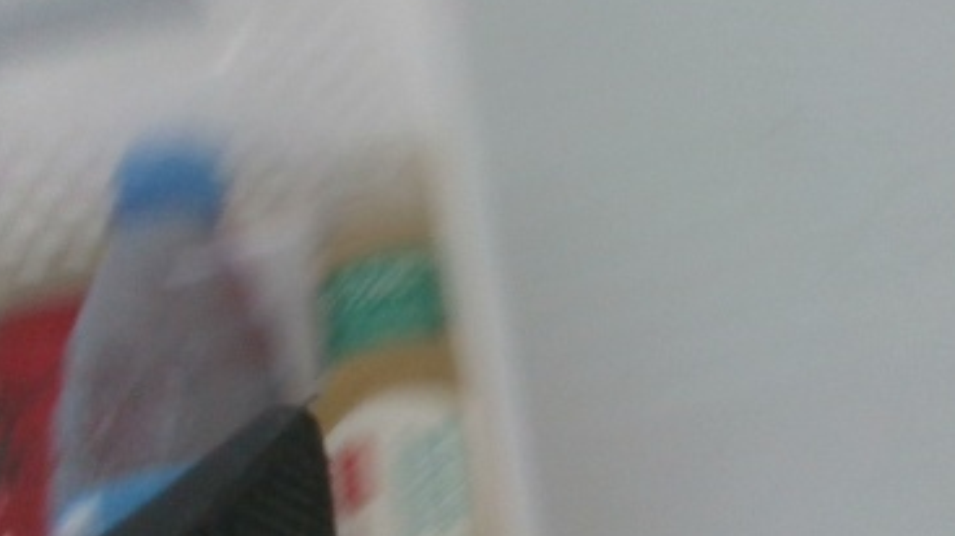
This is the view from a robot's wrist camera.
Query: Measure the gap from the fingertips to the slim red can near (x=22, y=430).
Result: The fingertips are 33.8 centimetres from the slim red can near (x=22, y=430).
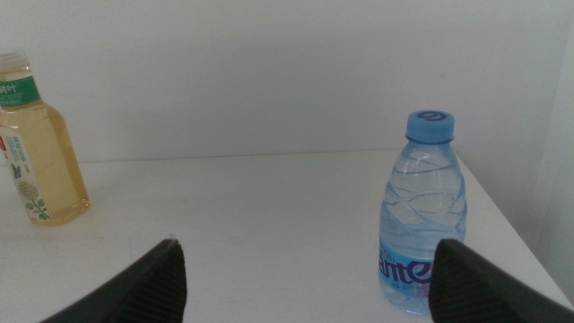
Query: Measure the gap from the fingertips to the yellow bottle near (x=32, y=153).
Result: The fingertips are 44.9 centimetres from the yellow bottle near (x=32, y=153).
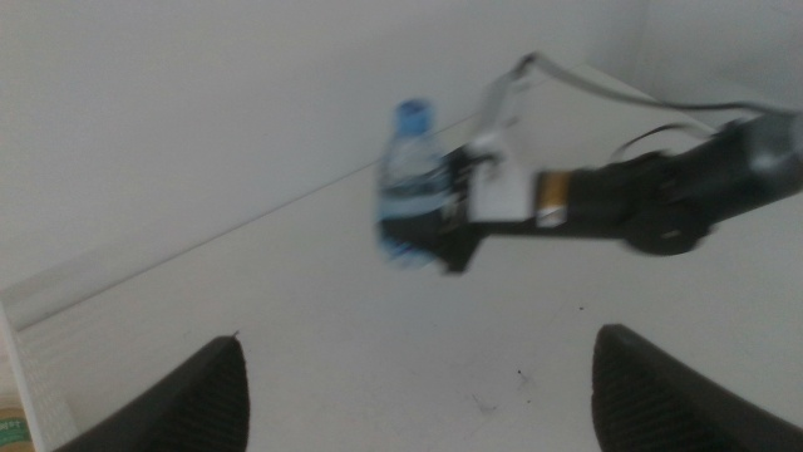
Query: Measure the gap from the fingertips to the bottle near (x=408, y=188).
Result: The fingertips are 35.8 centimetres from the bottle near (x=408, y=188).
